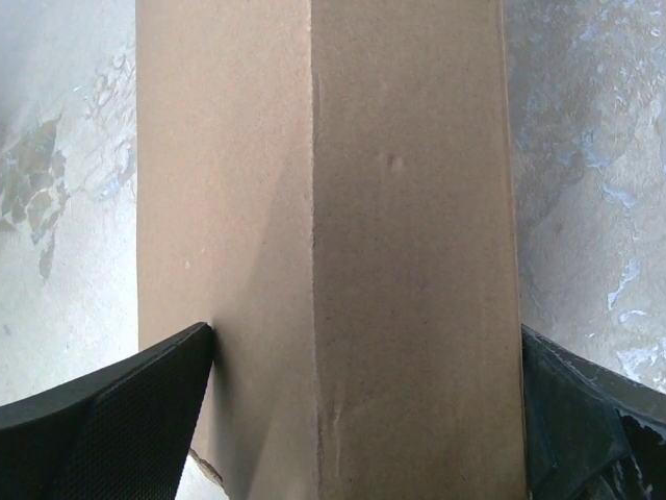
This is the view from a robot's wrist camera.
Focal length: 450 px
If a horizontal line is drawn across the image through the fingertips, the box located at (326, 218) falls above it.
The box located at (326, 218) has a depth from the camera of 93 mm.
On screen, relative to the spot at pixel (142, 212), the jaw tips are lower.
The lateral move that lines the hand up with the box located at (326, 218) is 4 mm to the left.
